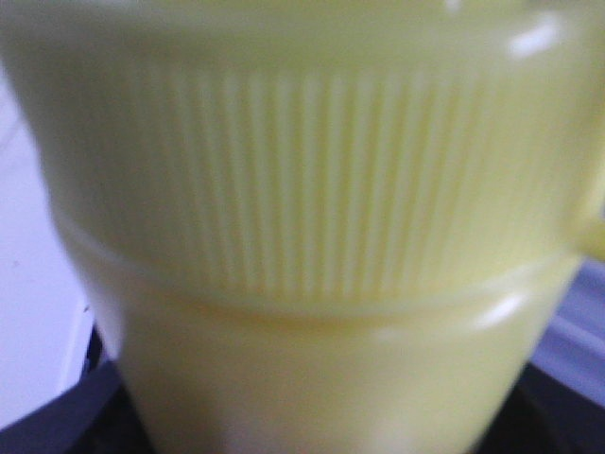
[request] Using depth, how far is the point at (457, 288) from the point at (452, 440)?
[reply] Around 2.0 cm.
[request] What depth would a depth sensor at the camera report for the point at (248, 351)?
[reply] The point at (248, 351) sits about 5.0 cm away.
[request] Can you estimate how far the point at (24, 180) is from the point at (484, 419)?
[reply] ~27.2 cm
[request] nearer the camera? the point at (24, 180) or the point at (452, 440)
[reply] That's the point at (452, 440).
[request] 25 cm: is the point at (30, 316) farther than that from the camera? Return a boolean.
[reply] true
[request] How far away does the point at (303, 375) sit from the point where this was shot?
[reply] The camera is 4.7 cm from the point at (303, 375).
